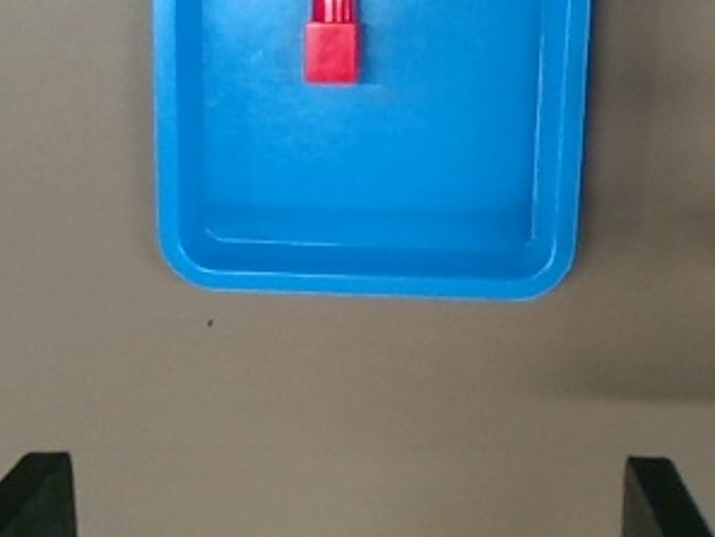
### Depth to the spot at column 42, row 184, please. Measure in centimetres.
approximately 63.1 centimeters

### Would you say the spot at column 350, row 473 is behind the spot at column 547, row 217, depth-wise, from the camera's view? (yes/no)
yes

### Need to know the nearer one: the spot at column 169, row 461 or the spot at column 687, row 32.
the spot at column 687, row 32

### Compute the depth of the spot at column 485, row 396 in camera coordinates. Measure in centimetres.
approximately 65.5 centimeters

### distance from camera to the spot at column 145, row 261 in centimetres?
approximately 64.3 centimeters

